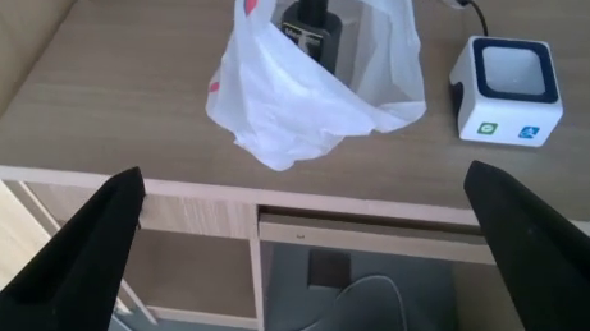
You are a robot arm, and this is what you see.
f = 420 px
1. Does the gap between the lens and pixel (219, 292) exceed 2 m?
nope
